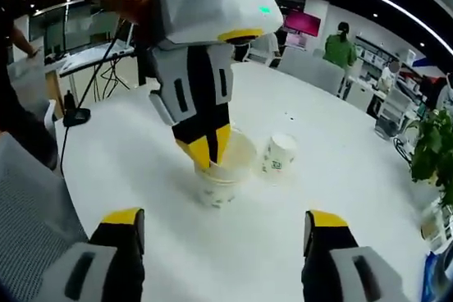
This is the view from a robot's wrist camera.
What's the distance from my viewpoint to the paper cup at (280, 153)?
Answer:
Its depth is about 11.1 inches.
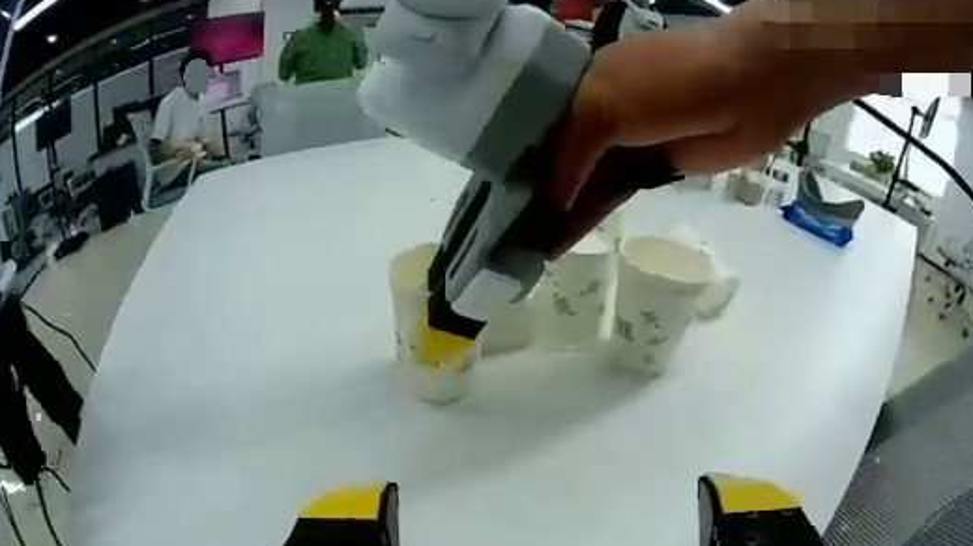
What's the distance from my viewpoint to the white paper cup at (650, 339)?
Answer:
Its depth is about 11.3 inches.
